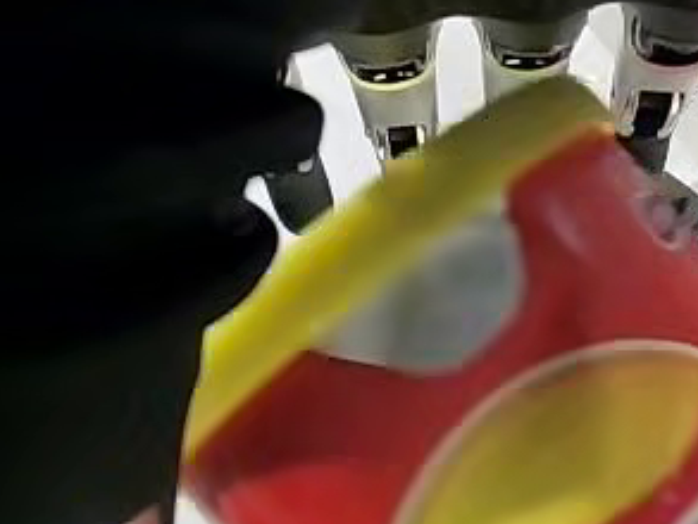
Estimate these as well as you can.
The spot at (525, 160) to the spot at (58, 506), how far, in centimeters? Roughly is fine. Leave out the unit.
6
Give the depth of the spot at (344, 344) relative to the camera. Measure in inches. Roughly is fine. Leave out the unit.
4
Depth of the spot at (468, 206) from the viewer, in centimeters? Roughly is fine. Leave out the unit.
10
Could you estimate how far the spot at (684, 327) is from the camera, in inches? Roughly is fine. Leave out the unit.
3
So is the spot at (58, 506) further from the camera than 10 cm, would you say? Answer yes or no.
No
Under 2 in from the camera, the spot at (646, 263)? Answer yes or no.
No
